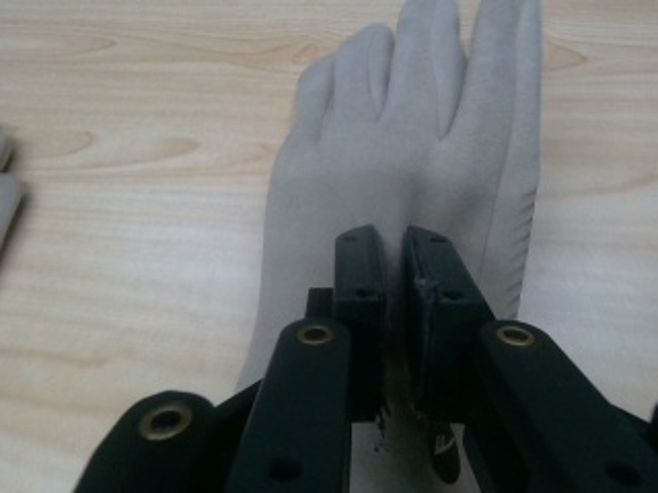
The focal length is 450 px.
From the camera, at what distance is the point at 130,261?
0.172m

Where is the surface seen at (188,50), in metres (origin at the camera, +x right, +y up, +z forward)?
(-0.070, 0.099, 0.226)

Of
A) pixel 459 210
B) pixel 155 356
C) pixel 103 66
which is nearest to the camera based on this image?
pixel 459 210

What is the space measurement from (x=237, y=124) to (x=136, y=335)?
0.098 meters

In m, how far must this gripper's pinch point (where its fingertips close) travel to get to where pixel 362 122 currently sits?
0.074

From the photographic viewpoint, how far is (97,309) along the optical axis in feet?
0.541

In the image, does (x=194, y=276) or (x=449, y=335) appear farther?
(x=194, y=276)

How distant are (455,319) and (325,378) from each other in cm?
2.6

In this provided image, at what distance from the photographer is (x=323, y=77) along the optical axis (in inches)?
7.33

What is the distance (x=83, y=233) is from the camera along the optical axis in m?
0.182

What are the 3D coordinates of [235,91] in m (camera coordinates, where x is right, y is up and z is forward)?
(-0.043, 0.072, 0.208)

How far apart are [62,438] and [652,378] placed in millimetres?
183

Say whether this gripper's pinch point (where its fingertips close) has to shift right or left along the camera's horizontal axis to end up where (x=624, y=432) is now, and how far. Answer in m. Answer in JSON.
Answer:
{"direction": "right", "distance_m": 0.022}

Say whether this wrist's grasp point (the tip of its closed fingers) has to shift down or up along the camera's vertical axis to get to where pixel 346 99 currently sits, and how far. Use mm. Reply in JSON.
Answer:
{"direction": "up", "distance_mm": 64}

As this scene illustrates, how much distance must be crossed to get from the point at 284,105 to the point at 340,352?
15.5 centimetres

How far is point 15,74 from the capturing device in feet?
0.768

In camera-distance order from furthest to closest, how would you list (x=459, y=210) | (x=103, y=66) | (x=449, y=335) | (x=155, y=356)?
(x=103, y=66) > (x=155, y=356) > (x=459, y=210) > (x=449, y=335)

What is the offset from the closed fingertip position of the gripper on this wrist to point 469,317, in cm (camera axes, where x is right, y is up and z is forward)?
(1.1, -0.4, -3.7)

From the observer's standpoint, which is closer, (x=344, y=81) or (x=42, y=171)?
(x=344, y=81)

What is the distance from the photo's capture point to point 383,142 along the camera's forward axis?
152mm

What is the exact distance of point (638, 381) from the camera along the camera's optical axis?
5.01 inches

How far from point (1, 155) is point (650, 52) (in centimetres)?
28.4

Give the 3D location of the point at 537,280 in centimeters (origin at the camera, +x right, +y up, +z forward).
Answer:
(6.9, -1.1, 14.5)

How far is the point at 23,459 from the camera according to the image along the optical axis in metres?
0.144

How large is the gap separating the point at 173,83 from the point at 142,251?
91 millimetres

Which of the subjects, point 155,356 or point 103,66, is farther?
point 103,66

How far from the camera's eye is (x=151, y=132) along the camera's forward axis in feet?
0.664
